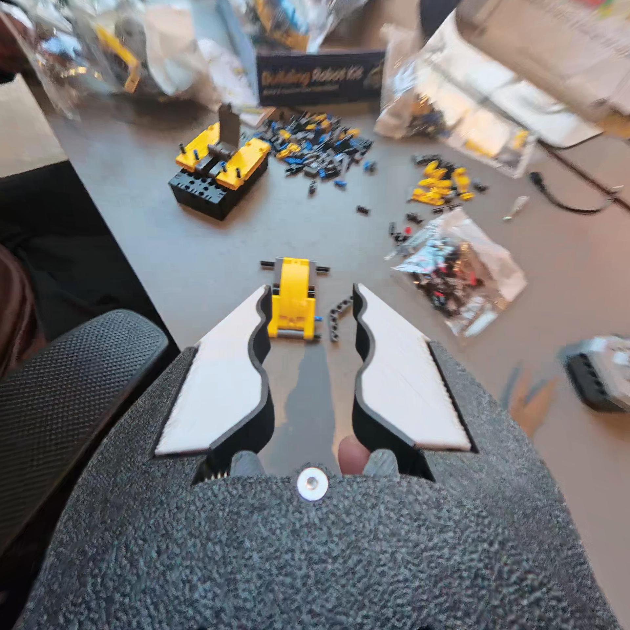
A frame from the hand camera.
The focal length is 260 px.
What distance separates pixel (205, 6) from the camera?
From where the picture was taken, pixel (205, 6) is about 47.0 cm away.
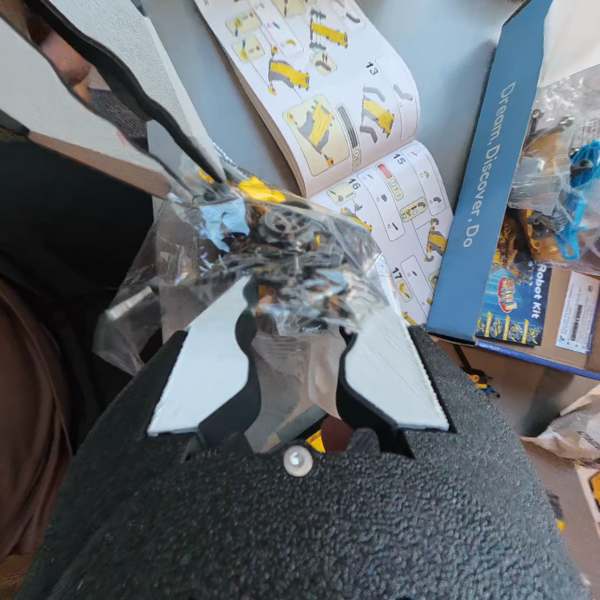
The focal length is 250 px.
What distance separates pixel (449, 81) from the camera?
From where the picture was taken, pixel (449, 81) is about 24.8 cm away.
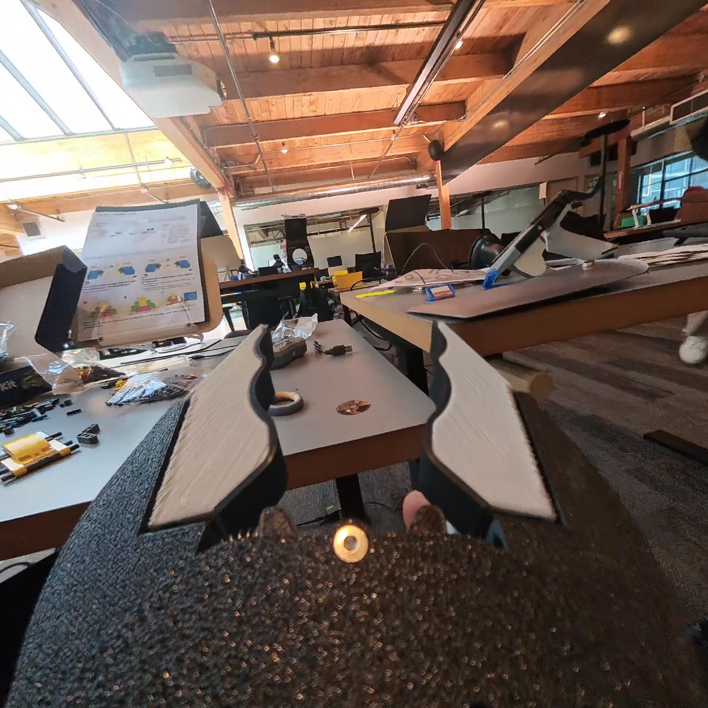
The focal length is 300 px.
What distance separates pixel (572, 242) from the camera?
From where the picture was taken, pixel (572, 242) is about 43.3 cm away.
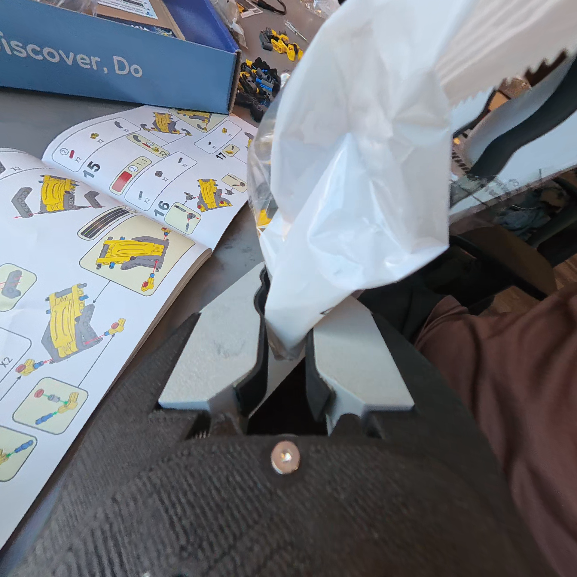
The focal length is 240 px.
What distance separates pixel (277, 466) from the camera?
From where the picture was taken, pixel (277, 466) is about 5.0 cm away.
